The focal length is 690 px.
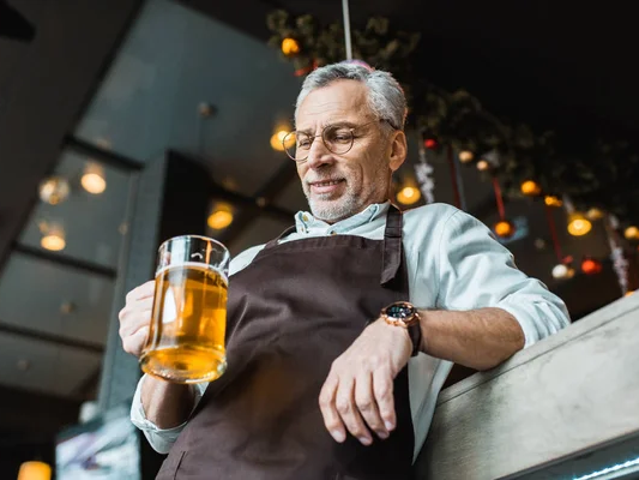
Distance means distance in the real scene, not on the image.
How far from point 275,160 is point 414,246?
357cm

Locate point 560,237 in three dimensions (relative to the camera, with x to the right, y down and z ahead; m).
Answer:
(2.00, -0.02, 5.72)

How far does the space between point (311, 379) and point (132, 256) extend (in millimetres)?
3561

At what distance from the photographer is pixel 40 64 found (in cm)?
389

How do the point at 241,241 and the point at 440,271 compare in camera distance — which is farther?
the point at 241,241

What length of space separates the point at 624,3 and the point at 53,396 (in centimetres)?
764

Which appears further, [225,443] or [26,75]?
[26,75]

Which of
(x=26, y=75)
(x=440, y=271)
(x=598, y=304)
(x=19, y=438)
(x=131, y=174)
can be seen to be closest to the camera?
(x=440, y=271)

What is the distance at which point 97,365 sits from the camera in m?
7.68

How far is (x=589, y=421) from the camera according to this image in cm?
79

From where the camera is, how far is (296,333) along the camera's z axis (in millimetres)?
1105

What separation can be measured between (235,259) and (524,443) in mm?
808

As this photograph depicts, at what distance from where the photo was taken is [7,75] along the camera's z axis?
4000 millimetres

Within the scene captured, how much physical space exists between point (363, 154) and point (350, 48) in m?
1.89

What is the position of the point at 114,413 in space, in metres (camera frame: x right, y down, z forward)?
(-0.98, 0.83, 3.30)

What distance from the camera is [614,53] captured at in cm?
375

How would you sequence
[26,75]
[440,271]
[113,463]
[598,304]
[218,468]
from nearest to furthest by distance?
[218,468] → [440,271] → [113,463] → [26,75] → [598,304]

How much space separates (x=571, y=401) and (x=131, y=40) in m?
3.57

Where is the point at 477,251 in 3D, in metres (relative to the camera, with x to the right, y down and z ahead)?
(0.28, 0.02, 1.21)

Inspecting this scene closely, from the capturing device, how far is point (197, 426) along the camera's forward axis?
1082mm

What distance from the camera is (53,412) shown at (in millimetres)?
8491

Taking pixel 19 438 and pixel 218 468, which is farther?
pixel 19 438

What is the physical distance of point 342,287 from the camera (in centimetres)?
114
